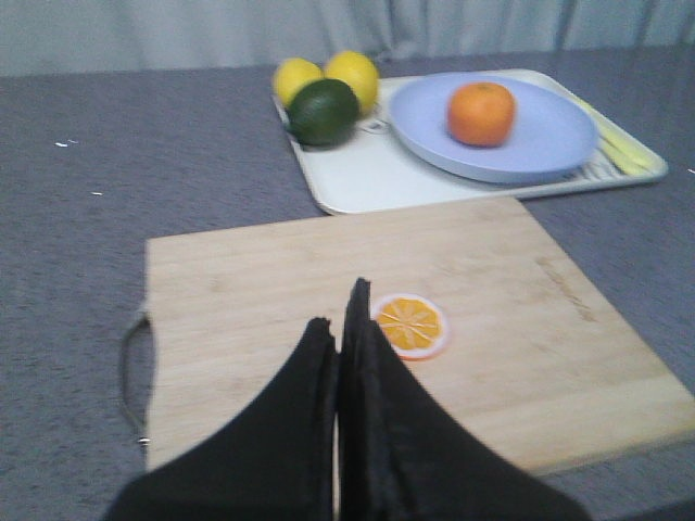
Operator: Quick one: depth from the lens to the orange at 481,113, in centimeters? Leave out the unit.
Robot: 55
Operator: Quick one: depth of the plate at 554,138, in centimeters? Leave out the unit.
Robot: 62
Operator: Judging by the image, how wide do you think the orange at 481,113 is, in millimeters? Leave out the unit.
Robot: 69
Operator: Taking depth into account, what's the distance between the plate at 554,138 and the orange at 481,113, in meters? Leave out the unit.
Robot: 0.12
